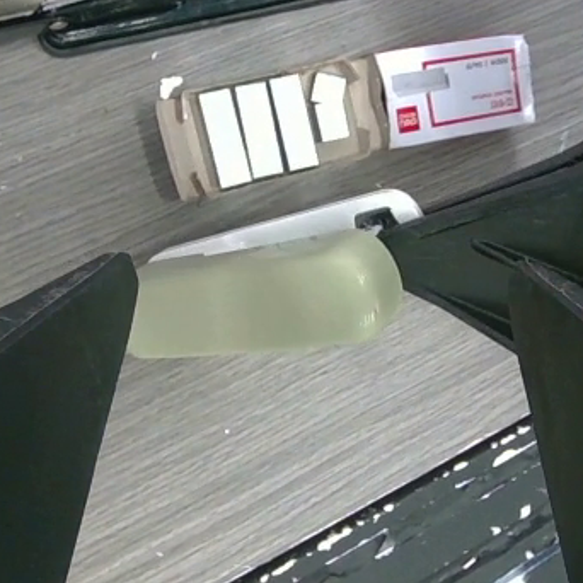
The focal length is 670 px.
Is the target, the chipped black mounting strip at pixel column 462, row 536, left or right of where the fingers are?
right
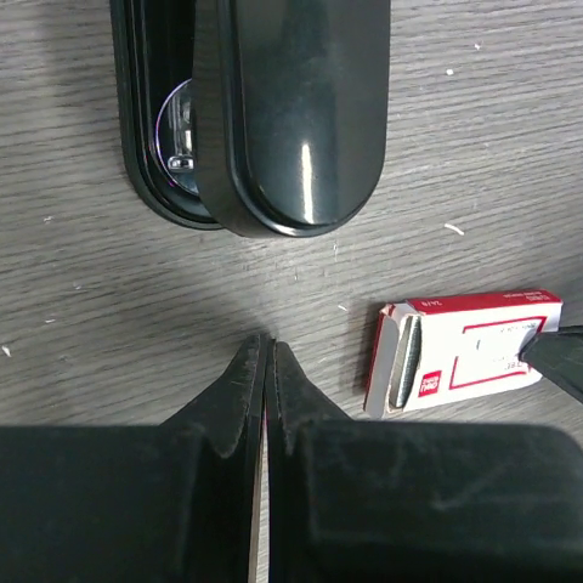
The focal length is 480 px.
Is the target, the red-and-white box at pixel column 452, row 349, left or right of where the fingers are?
right
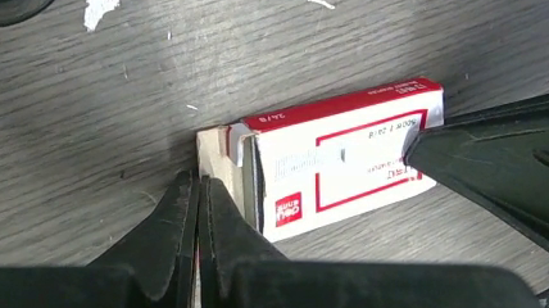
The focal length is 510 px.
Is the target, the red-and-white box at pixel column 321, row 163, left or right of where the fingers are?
right
